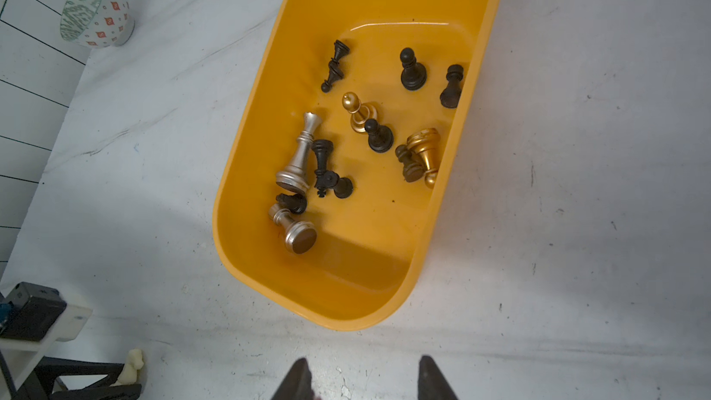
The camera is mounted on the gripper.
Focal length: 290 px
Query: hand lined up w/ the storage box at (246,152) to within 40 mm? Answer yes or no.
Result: no
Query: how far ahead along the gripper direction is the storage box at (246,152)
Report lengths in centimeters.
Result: 16.2 cm forward.
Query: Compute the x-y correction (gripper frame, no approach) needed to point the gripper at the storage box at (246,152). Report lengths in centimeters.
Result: 9.3 cm left, 2.3 cm up.
